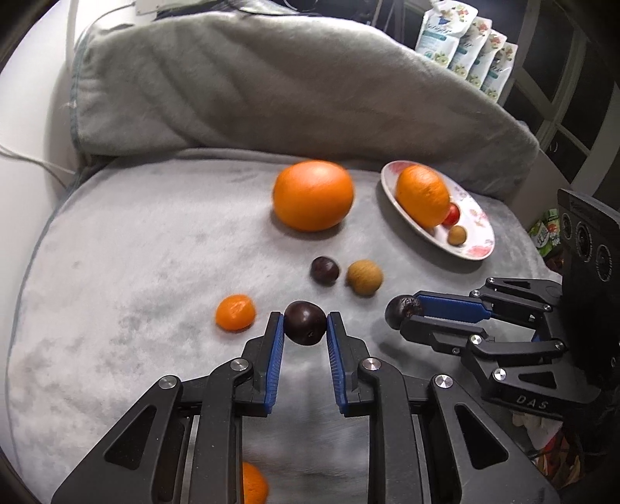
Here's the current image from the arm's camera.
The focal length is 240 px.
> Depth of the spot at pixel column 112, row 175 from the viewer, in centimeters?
~21.8 cm.
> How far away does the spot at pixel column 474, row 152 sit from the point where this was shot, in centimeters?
~31.4 cm.
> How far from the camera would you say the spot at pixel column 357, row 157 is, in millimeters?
~308 mm.
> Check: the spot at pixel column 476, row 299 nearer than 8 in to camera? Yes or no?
Yes.
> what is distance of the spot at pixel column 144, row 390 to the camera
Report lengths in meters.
~0.109 m.
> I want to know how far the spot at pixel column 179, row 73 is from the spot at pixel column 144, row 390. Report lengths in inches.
~11.7 in.
